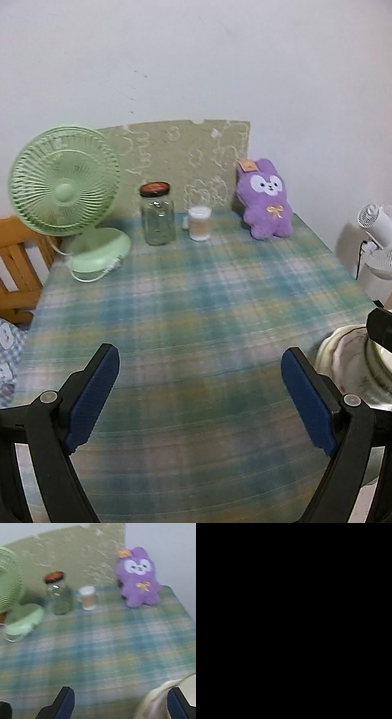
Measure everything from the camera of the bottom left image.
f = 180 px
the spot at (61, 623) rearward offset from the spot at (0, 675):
14.4 centimeters
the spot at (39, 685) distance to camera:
39.5 centimeters
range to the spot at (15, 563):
42.5 centimeters
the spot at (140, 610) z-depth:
57.7 centimeters
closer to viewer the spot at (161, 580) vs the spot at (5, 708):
the spot at (5, 708)
